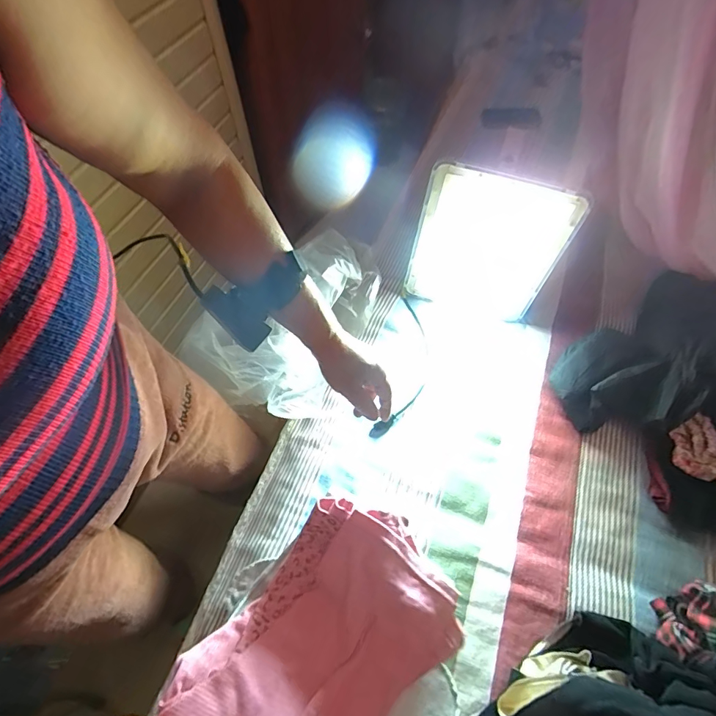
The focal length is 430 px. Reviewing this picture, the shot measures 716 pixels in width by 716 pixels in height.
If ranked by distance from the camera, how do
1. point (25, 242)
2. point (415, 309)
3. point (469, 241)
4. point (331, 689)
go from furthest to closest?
point (415, 309)
point (469, 241)
point (331, 689)
point (25, 242)

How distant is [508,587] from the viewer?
55.9cm

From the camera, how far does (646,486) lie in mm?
619

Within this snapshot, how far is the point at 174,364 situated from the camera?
21.42 inches

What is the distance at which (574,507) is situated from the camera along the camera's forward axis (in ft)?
2.019

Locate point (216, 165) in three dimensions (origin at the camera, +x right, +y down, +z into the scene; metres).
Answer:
(-0.110, -0.150, 0.331)

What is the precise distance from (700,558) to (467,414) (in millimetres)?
357

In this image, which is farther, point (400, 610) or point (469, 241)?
point (469, 241)

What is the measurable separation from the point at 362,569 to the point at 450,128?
142.4 cm

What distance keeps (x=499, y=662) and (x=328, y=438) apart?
0.362 m

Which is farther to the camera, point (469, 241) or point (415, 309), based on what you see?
point (415, 309)

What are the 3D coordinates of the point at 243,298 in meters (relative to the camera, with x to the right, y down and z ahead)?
(-0.110, -0.058, 0.412)

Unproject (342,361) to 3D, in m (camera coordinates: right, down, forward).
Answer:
(-0.017, 0.004, 0.462)

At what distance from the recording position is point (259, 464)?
77.9 centimetres

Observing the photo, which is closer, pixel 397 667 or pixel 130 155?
pixel 130 155

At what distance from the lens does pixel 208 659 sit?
0.421 m

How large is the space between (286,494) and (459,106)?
4.318 ft

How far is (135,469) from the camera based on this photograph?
39.1cm

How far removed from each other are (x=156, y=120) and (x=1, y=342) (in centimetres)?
16.6

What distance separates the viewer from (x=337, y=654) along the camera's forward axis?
45.2cm

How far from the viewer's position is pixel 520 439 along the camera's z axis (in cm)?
66.8

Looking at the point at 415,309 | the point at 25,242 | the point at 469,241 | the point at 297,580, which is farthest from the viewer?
the point at 415,309

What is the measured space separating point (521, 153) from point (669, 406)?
996mm
